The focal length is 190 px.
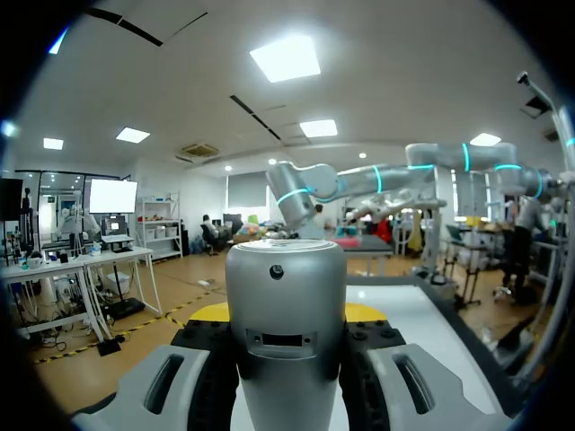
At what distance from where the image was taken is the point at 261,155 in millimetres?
4342

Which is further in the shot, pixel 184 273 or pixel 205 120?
pixel 184 273

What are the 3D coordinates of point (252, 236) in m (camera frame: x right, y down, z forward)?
(-0.486, 0.184, 2.347)

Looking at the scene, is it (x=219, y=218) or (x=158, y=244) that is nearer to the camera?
(x=158, y=244)

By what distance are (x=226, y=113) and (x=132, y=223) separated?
135.20 inches

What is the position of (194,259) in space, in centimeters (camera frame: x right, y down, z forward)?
(-237.0, 92.8, 415.6)

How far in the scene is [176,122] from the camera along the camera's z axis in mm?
2392

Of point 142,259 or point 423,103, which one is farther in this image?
point 142,259

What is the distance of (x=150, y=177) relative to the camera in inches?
148.41

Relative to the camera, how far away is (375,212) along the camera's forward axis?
163.7 cm

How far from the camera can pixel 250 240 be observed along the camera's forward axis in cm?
230.4

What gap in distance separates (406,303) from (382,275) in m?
1.162

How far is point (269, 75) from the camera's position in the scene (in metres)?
1.602

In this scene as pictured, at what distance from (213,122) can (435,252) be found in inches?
149.24

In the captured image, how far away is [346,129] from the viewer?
315.5 centimetres

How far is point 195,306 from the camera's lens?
190.4cm

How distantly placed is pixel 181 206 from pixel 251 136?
291.4 cm
